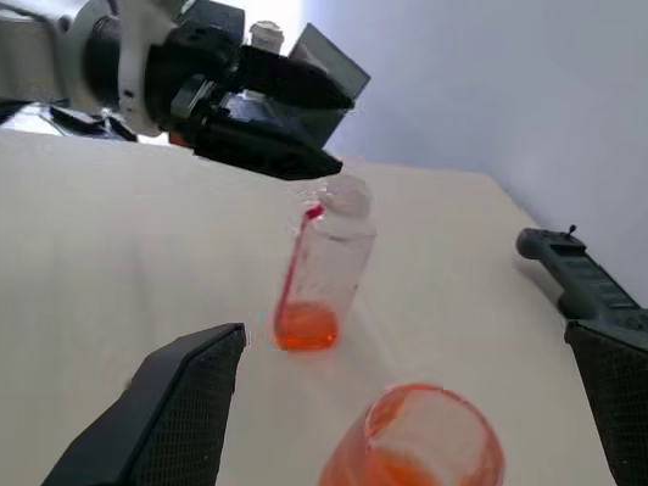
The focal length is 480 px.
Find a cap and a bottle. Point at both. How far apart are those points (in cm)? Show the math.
Cap: at (345, 195), depth ≈ 34.5 cm
Bottle: at (334, 243), depth ≈ 35.1 cm
Offset across the image ≈ 3.4 cm
Depth offset = 35.1 − 34.5 = 0.6 cm
Straight-line distance = √(offset across the image² + depth offset²) = √(3.4² + 0.6²) = 3.5 cm
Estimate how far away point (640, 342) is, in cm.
8.1
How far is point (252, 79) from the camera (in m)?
0.288
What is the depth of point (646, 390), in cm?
7.6
